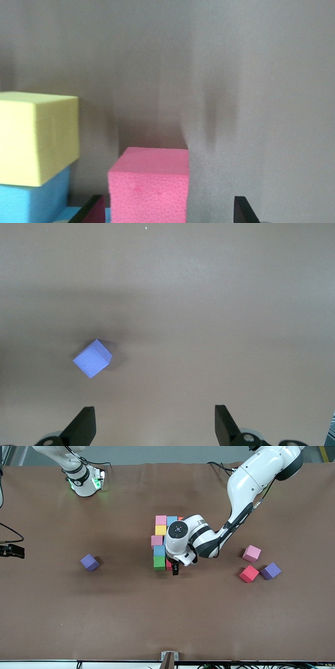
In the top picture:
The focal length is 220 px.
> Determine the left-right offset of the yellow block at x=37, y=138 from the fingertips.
Roughly 9.0 centimeters left for the yellow block at x=37, y=138.
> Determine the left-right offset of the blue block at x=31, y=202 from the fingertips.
Roughly 10.0 centimeters left for the blue block at x=31, y=202.
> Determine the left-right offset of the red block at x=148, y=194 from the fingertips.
Roughly 1.2 centimeters left for the red block at x=148, y=194.
